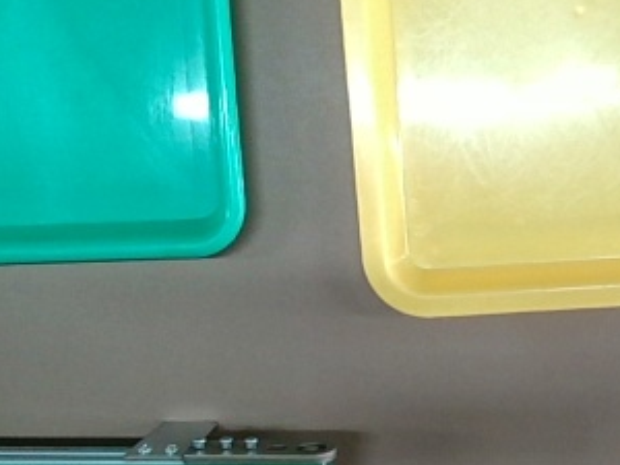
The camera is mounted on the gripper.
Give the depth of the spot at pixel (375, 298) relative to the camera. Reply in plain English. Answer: I'd estimate 19.1 in.
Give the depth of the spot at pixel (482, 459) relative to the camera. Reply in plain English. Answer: I'd estimate 18.9 in.
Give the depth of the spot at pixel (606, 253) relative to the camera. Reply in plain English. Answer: I'd estimate 18.0 in.
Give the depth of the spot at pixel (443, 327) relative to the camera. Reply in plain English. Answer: I'd estimate 18.8 in.
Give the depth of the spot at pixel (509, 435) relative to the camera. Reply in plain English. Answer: I'd estimate 18.7 in.
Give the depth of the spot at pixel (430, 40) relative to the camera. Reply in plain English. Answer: I'd estimate 18.4 in.
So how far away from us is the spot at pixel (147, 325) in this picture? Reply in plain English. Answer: Somewhere near 20.2 in.
